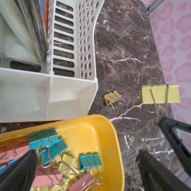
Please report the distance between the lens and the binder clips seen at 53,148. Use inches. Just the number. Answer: 8
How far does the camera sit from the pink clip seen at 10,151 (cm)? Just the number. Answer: 16
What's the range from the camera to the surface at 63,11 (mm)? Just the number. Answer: 291
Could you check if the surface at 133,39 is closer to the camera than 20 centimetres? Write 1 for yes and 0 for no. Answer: 0
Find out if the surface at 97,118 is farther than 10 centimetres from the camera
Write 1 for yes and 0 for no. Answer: 1
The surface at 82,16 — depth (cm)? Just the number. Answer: 27
